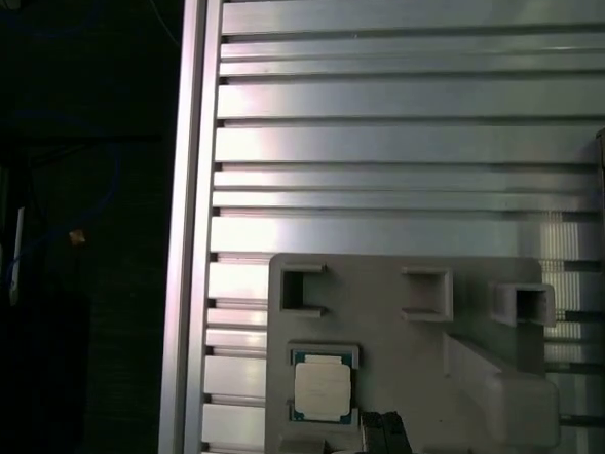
The cpu at (324, 385) has a depth from the camera of 310mm.
Between the surface at (419, 91) and the surface at (84, 281), the greater distance from the camera belongs to the surface at (84, 281).
Out of the surface at (89, 61) and the surface at (231, 106), closest to the camera is the surface at (231, 106).
The range from the camera to the surface at (212, 84) is 368mm.
